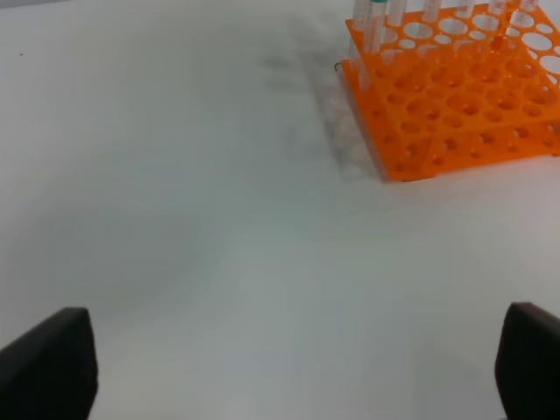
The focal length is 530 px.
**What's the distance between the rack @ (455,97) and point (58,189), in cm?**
33.4

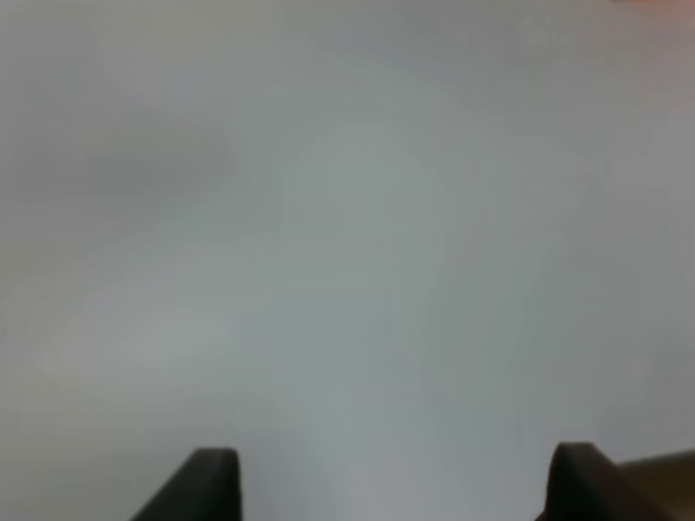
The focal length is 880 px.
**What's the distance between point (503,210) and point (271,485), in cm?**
15.9

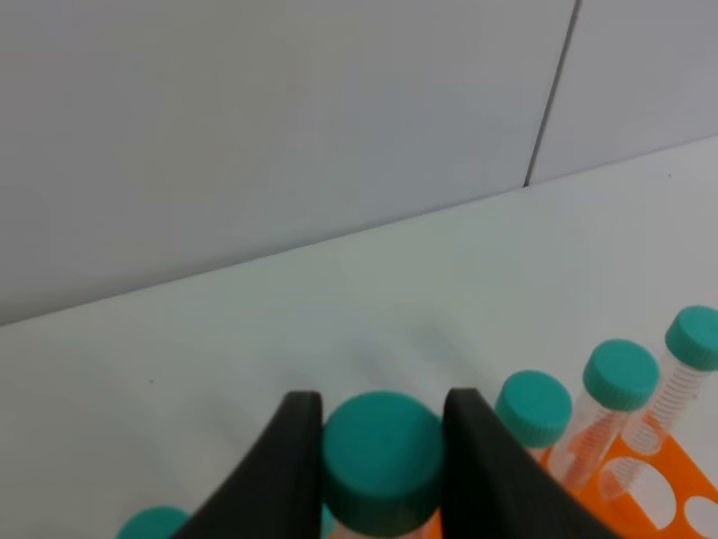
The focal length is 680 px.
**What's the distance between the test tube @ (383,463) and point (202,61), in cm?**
25.6

